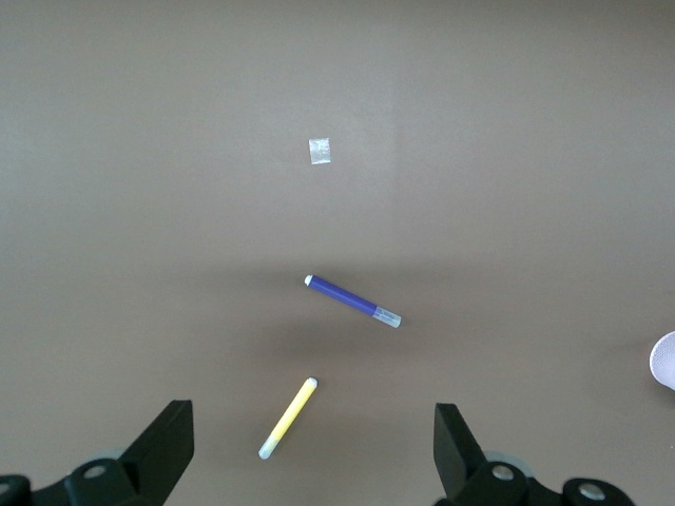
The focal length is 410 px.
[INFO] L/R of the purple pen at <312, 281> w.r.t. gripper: left
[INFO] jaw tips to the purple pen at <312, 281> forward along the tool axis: 35.5 centimetres
